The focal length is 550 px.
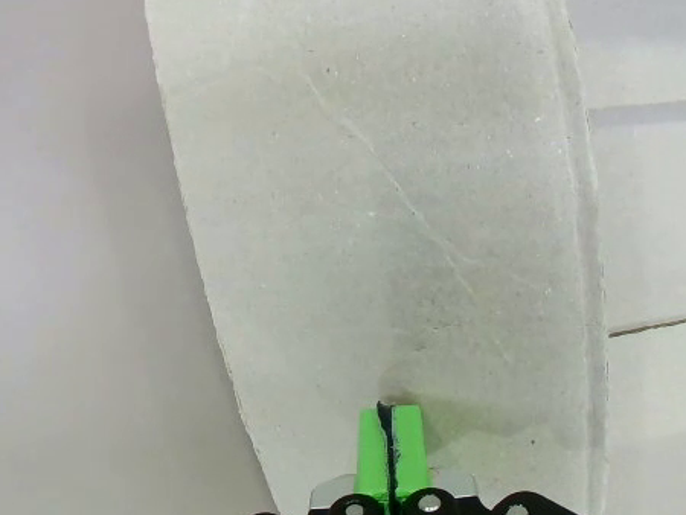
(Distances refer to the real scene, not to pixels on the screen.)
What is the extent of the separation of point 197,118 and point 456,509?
0.11m

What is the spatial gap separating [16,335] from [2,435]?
7.0 centimetres

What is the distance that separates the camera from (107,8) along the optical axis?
0.667 ft

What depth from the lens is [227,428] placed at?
246mm

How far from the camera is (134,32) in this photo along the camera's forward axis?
0.20 meters

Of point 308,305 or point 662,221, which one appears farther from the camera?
point 662,221

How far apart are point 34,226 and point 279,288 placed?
153 millimetres

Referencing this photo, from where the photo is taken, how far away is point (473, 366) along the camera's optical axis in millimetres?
145

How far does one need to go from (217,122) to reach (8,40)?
156 millimetres

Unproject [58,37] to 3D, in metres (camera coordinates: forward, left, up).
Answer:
(0.207, 0.124, 0.098)

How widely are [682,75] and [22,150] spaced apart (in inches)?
11.33

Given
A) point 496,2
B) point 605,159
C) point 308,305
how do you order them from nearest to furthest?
point 496,2, point 308,305, point 605,159

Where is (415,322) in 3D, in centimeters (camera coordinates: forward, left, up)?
(14.4, -1.9, -1.7)

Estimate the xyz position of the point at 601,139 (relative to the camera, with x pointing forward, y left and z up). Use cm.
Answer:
(19.8, -10.1, 4.8)

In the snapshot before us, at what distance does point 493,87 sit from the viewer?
12.5 centimetres

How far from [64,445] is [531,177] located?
26.4 centimetres

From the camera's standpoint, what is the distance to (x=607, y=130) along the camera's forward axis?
197 millimetres

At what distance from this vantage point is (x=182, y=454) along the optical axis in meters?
0.25

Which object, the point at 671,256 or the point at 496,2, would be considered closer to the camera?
the point at 496,2

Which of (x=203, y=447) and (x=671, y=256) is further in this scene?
(x=203, y=447)

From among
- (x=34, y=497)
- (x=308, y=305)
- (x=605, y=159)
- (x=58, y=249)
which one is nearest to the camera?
(x=308, y=305)

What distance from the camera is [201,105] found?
13.8cm

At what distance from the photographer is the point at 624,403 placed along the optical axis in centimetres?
22.3
